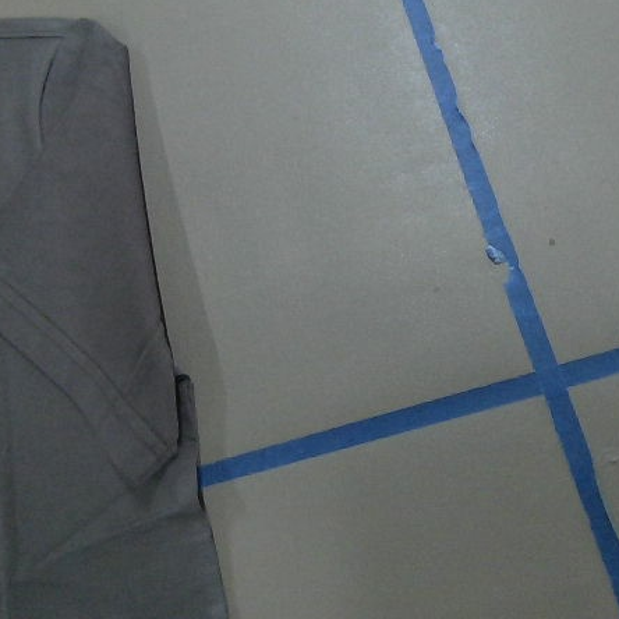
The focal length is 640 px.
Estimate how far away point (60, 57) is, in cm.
37.6
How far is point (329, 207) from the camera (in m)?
0.319
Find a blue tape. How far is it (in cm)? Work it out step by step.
Pixel: (522, 388)
Edges: (201, 476), (537, 383)
Size in pixels = sqrt((537 - 201)**2 + (476 - 383)**2) = 349 px
True size ~ 15.6 cm
Depth = focal length * true size / size in pixels = 640 * 15.6 / 349 = 28.6 cm
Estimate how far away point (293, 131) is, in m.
0.334
